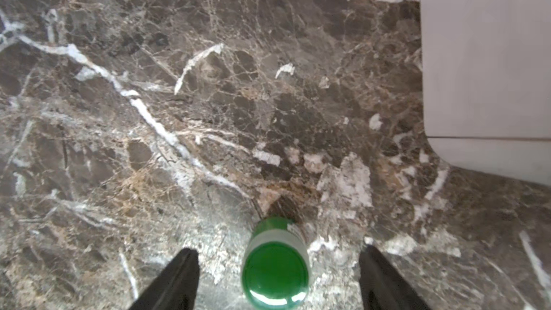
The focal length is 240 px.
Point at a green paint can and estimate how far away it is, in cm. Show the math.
Pixel: (276, 271)
Opposite edges: (243, 261), (310, 270)
Size in pixels = sqrt((310 - 243)**2 + (270 - 261)**2) = 68 px
Physical size ~ 3.1 cm
Distance from the camera = focal length * physical size / size in pixels = 240 * 3.1 / 68 = 10.9 cm
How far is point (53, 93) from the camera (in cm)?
15.7
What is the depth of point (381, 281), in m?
0.08
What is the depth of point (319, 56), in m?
0.15
